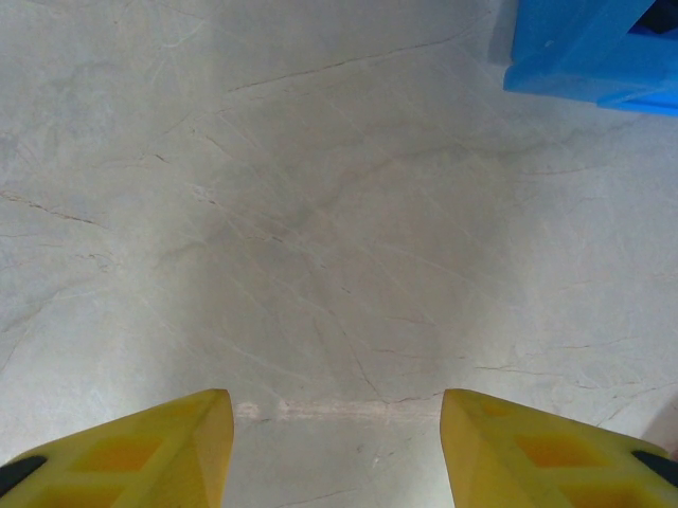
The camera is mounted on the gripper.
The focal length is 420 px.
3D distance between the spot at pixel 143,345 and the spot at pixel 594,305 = 9 inches.
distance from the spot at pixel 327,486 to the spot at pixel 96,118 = 8 inches.
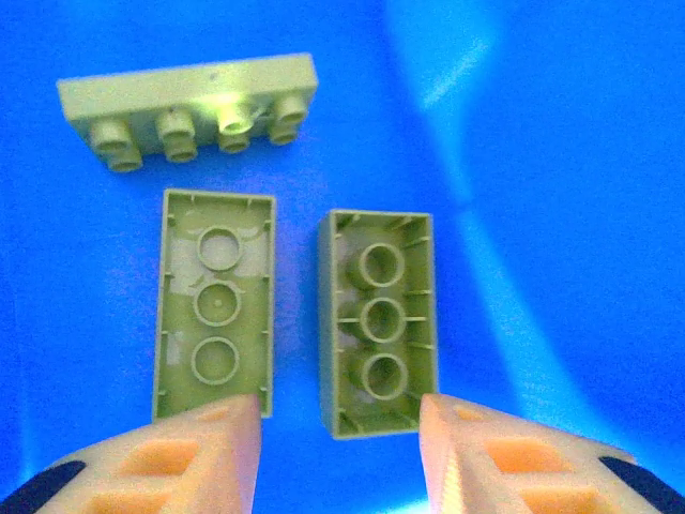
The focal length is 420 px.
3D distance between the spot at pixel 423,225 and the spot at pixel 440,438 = 3 inches.
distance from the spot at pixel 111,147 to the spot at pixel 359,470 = 5 inches.
